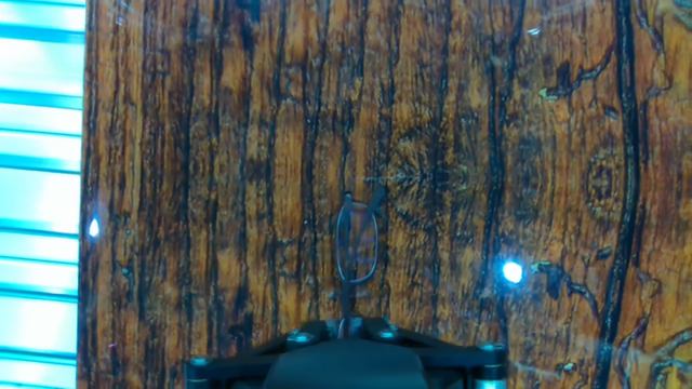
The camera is 301 mm above the work surface.
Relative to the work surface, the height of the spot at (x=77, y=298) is 0 mm.
